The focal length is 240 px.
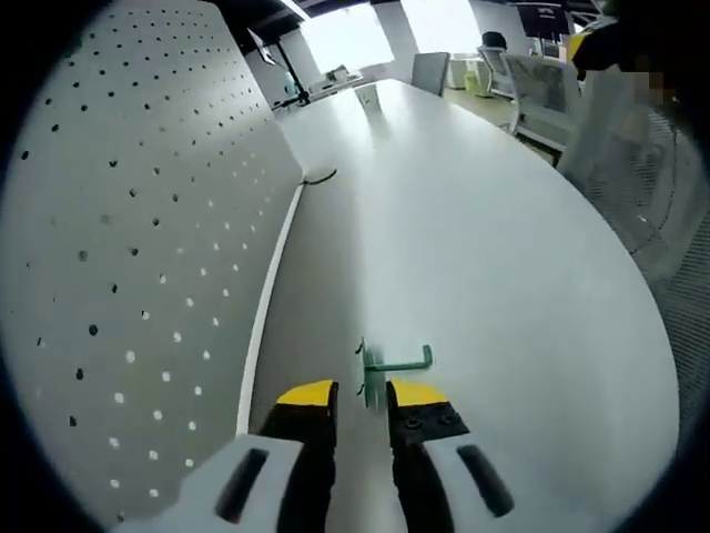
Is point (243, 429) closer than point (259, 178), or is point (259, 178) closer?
point (243, 429)

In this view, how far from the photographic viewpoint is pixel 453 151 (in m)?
0.28

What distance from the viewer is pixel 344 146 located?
0.42 m

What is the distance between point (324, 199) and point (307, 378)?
22.6 centimetres

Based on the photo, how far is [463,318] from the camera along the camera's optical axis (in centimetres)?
14.1

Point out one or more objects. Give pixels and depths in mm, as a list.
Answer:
- hook assembly (377, 368): 131 mm

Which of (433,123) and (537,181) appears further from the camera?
(433,123)

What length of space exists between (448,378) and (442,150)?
30.1cm

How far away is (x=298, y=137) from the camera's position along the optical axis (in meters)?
0.64

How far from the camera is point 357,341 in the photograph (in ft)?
0.51

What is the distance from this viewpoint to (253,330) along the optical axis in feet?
0.59

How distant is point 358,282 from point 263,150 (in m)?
0.20

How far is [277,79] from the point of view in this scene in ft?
10.93

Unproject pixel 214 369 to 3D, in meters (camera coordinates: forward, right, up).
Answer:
(0.128, -0.099, -0.066)

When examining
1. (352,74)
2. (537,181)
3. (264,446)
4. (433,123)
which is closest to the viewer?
(264,446)

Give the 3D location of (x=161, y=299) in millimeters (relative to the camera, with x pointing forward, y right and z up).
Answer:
(100, -116, -16)

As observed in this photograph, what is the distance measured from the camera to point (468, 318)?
14.0 centimetres

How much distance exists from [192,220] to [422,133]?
0.38 meters
